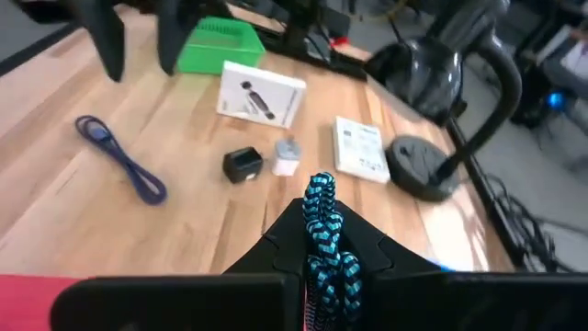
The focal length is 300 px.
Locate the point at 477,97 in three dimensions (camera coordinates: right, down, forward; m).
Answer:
(1.957, -0.690, 3.140)

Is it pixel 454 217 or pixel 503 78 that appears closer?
pixel 503 78

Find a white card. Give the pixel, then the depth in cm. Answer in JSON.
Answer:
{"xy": [358, 147], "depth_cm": 47.1}

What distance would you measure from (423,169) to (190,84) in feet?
1.296

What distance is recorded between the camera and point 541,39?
3.270 meters

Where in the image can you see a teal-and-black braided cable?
[322,215]

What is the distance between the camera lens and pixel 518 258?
1.363ft

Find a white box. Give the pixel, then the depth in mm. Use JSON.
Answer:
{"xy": [262, 91], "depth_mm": 426}

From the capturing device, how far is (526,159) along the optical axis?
8.229ft

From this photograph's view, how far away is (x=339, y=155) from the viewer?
446mm

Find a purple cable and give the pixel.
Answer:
(119, 161)

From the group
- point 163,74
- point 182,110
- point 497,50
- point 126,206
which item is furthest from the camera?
point 163,74

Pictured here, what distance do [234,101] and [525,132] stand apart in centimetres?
341.1

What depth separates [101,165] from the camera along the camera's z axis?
335mm

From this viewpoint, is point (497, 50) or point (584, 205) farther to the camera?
point (584, 205)

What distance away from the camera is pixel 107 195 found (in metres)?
0.312

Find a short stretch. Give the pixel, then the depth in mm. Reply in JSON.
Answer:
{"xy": [321, 195], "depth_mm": 94}

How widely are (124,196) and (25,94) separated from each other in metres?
0.204

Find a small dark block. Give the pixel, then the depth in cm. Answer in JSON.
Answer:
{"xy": [242, 164], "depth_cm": 35.9}

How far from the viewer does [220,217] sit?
1.102 feet

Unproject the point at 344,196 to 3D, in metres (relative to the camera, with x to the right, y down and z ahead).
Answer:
(0.072, 0.045, 0.415)

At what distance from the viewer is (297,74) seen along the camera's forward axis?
615 mm

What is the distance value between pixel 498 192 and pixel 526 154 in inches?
105.41
